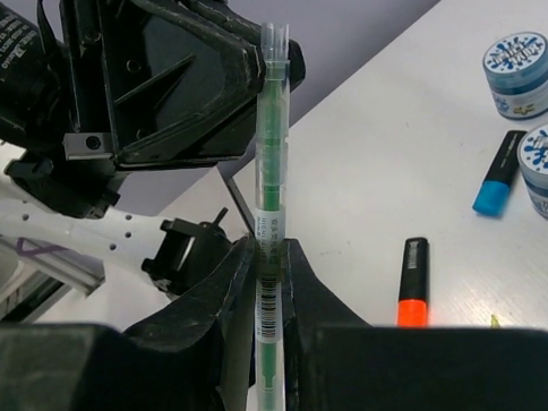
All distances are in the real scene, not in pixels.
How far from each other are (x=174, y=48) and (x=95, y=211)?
0.614 ft

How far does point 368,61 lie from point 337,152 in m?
0.189

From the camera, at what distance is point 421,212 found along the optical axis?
49.3cm

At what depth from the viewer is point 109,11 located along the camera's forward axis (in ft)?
0.605

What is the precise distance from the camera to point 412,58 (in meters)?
0.651

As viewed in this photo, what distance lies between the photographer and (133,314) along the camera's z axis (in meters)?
0.683

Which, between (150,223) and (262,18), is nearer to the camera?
(150,223)

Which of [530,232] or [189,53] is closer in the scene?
[189,53]

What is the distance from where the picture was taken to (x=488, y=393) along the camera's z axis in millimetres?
30

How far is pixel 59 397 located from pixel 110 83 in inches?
6.60

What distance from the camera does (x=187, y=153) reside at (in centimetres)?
18.1

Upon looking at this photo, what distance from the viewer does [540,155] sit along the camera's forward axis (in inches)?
14.58

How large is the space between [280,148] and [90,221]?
0.390 meters

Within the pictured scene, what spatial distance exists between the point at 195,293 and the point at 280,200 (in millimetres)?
41

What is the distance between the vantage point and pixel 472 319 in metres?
0.396

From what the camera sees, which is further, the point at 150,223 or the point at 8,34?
the point at 150,223

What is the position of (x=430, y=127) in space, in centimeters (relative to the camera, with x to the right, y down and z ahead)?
(19.9, -9.9, 55.5)

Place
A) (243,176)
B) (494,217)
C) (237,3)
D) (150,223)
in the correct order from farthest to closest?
(243,176), (237,3), (150,223), (494,217)

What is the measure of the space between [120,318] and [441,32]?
0.652 metres

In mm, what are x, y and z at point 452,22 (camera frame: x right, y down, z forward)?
(266, -274, 645)

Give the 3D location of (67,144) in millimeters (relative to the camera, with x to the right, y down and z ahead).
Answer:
(-83, -25, 180)

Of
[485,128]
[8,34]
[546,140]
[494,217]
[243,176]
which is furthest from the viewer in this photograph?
[243,176]

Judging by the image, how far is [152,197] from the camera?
2.554 feet
